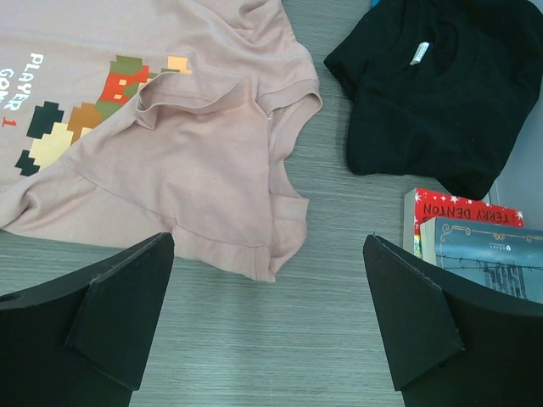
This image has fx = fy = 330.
Operator: Which is nearer the gripper: the black t-shirt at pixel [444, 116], or the fabric at pixel [181, 136]?
Robot: fabric
